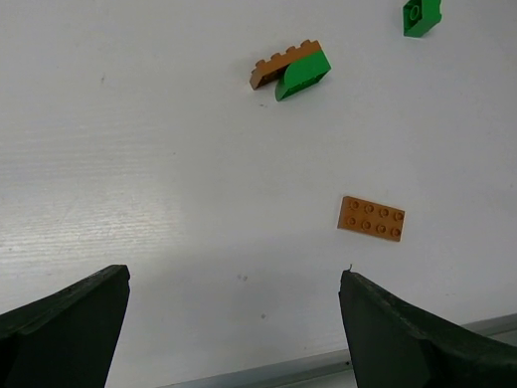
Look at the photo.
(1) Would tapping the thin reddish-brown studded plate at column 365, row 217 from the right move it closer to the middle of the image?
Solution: Yes.
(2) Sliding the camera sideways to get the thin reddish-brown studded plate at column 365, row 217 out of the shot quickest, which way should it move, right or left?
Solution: Left.
